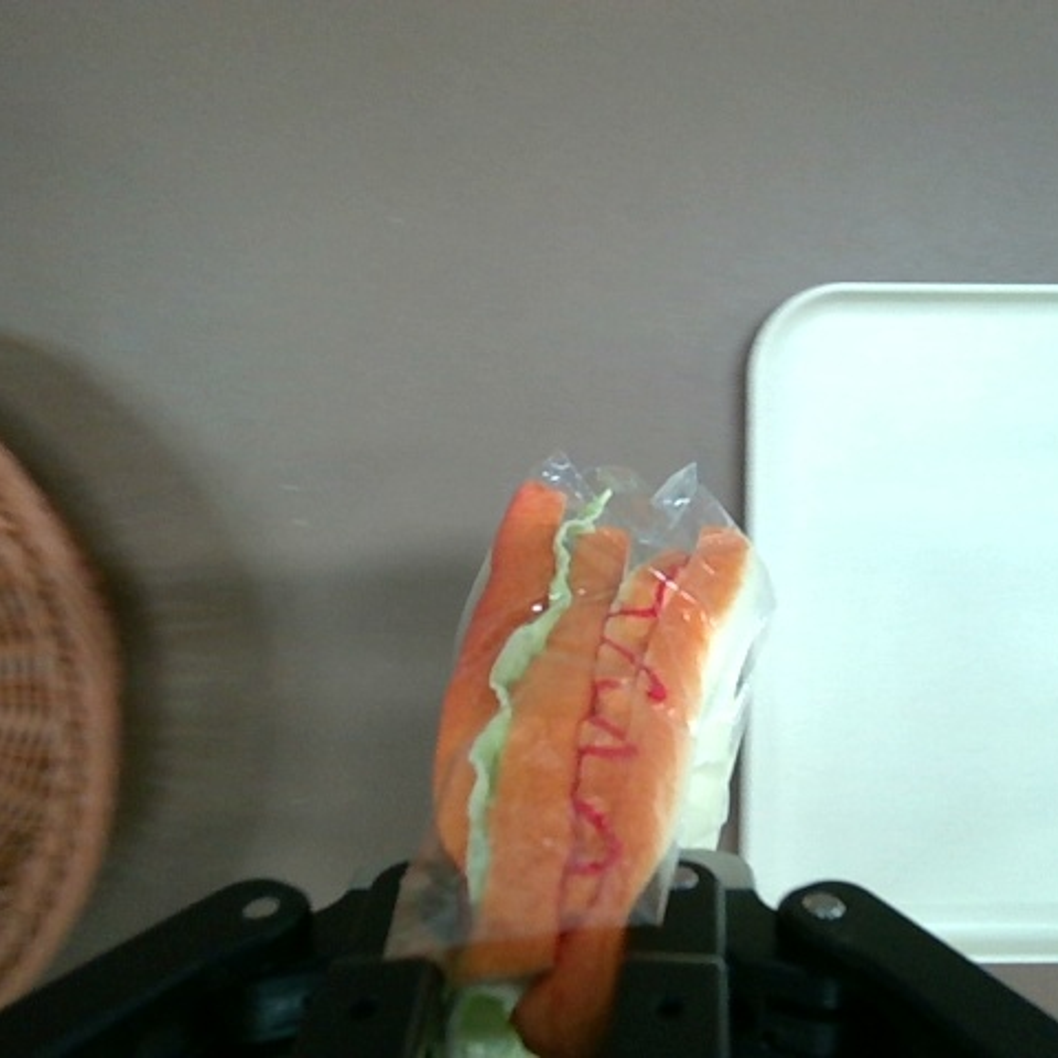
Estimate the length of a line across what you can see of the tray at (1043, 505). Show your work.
True span ≈ 26.9 cm
Edges: (1039, 287), (1039, 959)
Span in the image = 959 - 287 = 672 px
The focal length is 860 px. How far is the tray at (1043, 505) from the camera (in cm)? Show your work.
Depth = focal length × true span / span in the image = 860 × 26.9 / 672 = 34.4 cm
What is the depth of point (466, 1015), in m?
0.100
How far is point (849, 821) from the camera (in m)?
0.341
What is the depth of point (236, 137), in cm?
32.0
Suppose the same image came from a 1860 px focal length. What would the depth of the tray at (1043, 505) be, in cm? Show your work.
Depth = focal length × true span / span in the image = 1860 × 26.9 / 672 = 74.5 cm
